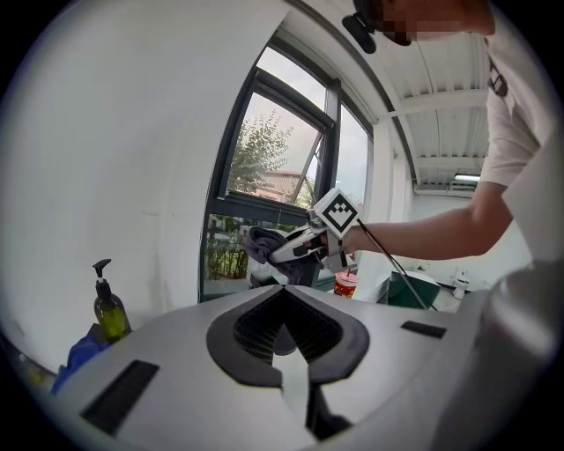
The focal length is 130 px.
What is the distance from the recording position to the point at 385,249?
236mm

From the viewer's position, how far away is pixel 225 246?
0.733 metres

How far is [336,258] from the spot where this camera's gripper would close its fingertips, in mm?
170

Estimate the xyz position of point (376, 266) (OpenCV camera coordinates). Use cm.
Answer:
(105.5, 49.0, 126.2)

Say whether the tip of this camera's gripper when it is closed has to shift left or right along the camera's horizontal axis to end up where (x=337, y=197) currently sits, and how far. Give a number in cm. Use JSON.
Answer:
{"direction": "right", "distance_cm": 8.8}

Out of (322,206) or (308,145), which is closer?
(322,206)

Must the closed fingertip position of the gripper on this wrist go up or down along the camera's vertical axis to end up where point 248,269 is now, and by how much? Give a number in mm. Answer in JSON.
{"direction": "down", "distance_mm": 253}

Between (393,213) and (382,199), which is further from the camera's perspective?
(393,213)

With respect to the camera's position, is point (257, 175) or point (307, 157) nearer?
point (257, 175)

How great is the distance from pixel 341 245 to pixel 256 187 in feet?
2.011

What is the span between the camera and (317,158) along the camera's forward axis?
969 mm

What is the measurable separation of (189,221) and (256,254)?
0.664 feet

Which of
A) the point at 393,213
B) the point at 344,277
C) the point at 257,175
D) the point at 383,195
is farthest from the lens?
the point at 393,213

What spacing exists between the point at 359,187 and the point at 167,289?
1.920m

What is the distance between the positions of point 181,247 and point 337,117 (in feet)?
4.427

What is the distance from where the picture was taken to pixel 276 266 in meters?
0.258

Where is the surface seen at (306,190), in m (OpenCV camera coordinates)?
(0.174, -0.231, 0.935)

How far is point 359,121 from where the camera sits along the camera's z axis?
1.342 metres

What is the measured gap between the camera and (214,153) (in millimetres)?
306

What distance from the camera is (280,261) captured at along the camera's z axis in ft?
0.819

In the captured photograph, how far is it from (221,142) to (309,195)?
2.214 feet

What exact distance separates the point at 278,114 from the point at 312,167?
0.451 metres

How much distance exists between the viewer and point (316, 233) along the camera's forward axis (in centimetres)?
23.4

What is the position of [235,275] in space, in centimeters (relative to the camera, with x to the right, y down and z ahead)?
(-29.7, 33.9, 79.6)

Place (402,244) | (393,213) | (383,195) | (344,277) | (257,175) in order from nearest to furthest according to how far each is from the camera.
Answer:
(402,244)
(344,277)
(257,175)
(383,195)
(393,213)

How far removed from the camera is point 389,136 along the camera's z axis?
119.3 cm

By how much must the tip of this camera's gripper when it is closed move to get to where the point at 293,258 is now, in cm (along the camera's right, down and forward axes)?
(1.4, 1.4, 13.4)
